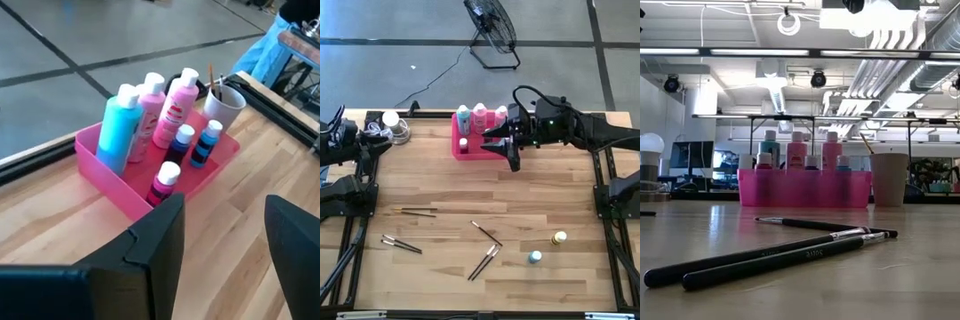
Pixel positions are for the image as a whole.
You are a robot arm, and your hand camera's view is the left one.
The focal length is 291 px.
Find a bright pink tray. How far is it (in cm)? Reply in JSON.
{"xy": [116, 180], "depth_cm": 40.8}
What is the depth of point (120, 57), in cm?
254.6
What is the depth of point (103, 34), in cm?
274.2
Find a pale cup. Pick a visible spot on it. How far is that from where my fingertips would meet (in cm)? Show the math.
Where the fingertips would meet: at (226, 211), depth ≈ 11.0 cm
Pale cup: at (220, 105), depth ≈ 57.9 cm
Ahead = object depth − fingertip depth = 57.9 − 11.0 = 46.9 cm
Right of the fingertips ≈ 3.4 cm
Down from the fingertips ≈ -12.8 cm
Distance = √(ahead² + right² + down²) = √(46.9² + 3.4² + (-12.8)²) = 48.7 cm
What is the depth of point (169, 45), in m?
3.112
